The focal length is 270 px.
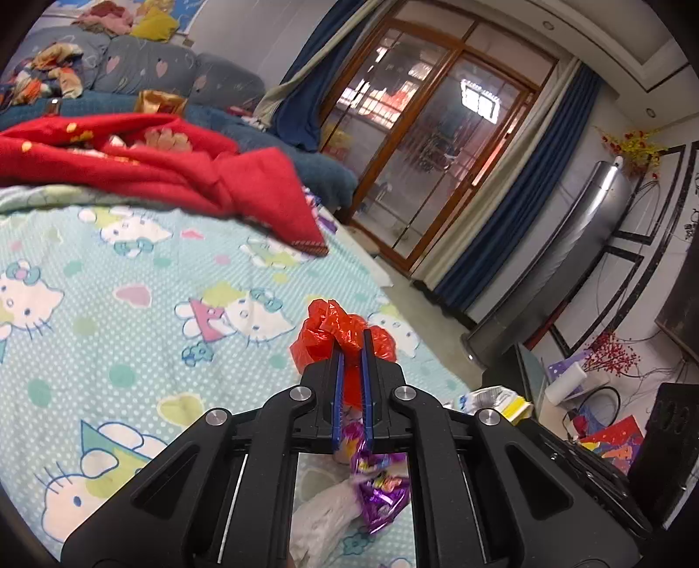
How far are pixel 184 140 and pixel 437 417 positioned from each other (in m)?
0.518

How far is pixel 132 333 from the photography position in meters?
0.157

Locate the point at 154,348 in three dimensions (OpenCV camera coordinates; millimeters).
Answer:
(-149, 54, 162)

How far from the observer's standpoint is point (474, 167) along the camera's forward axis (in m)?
1.969

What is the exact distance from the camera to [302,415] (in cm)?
7.2

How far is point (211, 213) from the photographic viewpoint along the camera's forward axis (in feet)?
1.142

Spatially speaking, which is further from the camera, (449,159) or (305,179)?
(449,159)

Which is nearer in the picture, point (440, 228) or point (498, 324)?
point (498, 324)

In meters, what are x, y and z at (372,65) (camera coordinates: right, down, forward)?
(0.239, -2.151, 2.084)

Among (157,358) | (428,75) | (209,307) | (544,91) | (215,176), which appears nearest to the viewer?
(157,358)

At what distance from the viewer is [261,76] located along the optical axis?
91.68 inches

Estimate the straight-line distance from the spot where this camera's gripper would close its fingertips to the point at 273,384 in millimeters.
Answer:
111

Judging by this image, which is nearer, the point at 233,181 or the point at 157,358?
the point at 157,358

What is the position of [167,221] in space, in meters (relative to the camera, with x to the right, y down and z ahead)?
(-0.233, -0.073, 0.282)

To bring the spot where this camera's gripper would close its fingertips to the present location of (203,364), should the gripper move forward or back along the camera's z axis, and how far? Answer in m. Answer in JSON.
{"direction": "forward", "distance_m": 0.050}

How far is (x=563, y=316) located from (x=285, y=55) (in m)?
3.641

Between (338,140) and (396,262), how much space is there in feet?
4.357

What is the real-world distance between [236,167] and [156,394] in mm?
345

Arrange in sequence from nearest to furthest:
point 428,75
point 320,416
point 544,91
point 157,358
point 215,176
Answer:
point 320,416, point 157,358, point 215,176, point 544,91, point 428,75

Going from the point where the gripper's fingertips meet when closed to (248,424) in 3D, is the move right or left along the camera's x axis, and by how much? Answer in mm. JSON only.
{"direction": "left", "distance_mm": 31}

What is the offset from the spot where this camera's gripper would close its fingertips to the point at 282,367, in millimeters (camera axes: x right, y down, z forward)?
(-59, 45, 95)

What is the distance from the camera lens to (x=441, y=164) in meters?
2.145

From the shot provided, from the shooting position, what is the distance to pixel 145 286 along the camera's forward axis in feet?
0.647

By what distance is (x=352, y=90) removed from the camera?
2232 millimetres

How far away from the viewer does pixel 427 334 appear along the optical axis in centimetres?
168.3

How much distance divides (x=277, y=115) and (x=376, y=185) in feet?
3.693

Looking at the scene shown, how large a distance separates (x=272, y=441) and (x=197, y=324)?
0.608ft
